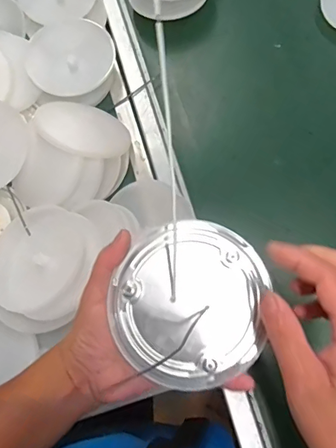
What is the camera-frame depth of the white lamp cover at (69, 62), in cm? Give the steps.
Edges: (24, 62), (114, 62)
True size across the view ≈ 11.3 cm
Size in pixels = 114 - 24 = 90 px
Focal length ≈ 430 px
Distance from the camera = focal length · true size / size in pixels = 430 · 11.3 / 90 = 54.0 cm
